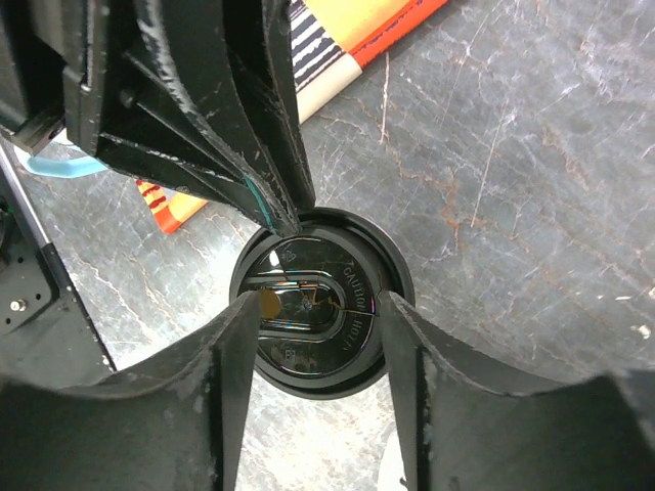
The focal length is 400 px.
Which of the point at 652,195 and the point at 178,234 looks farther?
the point at 178,234

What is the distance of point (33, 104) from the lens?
112mm

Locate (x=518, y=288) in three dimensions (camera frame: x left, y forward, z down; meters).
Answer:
(-0.130, 0.268, 0.029)

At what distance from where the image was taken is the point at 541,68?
27.3 centimetres

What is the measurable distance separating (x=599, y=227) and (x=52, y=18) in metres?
0.295

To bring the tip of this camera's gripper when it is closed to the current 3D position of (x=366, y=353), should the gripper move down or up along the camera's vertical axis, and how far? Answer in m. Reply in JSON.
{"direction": "down", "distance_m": 0.024}

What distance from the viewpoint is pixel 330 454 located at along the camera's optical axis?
0.959 feet

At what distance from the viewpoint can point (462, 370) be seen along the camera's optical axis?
78mm

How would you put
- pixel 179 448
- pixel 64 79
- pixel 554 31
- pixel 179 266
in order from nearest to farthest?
pixel 179 448 < pixel 64 79 < pixel 554 31 < pixel 179 266

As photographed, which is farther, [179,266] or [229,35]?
[179,266]

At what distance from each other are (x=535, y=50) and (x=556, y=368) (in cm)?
21.6

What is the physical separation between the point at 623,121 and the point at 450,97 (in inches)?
4.37

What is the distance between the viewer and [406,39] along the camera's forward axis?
0.297 meters

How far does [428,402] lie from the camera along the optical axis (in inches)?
3.21

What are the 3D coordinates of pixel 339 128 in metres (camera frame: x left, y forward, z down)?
(-0.010, 0.306, -0.090)

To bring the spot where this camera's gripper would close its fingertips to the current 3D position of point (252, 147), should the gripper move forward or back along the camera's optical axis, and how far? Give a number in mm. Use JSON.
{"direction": "back", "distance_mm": 26}

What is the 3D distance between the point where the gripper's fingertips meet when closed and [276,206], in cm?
3.9

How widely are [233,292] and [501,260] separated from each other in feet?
0.606

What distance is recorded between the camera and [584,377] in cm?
25.5

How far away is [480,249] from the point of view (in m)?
0.275

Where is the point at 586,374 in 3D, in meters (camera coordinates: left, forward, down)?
(-0.168, 0.255, 0.083)

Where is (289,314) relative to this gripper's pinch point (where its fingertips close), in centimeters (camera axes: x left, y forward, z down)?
(1.4, 2.5, 0.9)

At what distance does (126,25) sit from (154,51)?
0.013 metres

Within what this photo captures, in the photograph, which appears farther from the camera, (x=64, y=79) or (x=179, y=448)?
(x=64, y=79)

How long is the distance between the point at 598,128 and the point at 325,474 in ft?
1.003

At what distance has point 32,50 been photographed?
0.326 ft

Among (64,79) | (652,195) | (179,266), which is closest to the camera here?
(64,79)
